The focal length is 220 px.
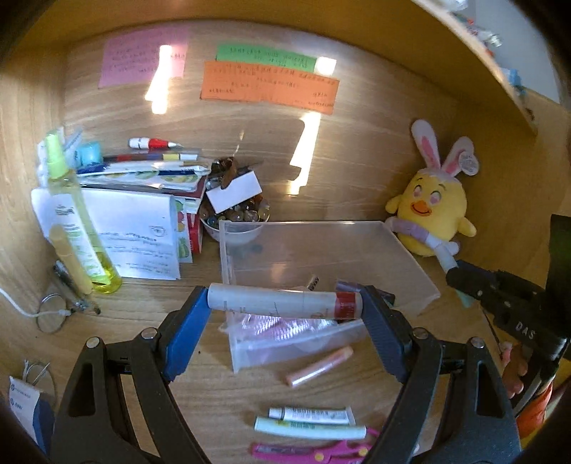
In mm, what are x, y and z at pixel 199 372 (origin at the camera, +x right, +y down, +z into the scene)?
(-88, 143, 181)

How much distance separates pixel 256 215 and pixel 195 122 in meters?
0.166

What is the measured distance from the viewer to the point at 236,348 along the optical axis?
14.4cm

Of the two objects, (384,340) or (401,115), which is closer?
(384,340)

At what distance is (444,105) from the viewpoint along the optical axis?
320mm

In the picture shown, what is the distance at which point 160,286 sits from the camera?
254mm

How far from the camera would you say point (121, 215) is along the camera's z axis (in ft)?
0.595

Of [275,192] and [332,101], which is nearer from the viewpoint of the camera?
[332,101]

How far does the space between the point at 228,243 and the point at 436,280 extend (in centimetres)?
38.7

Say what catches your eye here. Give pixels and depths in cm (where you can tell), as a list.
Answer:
- tall yellow-green spray bottle (76, 218)
- peach-coloured stick (320, 365): 20.1 cm
- clear plastic bin (400, 256)

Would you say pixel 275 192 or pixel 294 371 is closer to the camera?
pixel 294 371

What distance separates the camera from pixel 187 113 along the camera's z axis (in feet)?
0.837

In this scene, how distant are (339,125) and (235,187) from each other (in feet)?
0.660

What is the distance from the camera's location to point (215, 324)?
231 mm

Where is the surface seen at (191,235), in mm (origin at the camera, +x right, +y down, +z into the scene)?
(-124, 3, 274)

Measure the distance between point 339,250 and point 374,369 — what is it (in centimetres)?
19.3

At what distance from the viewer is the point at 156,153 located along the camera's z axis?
0.809 feet

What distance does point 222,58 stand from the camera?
0.216 metres
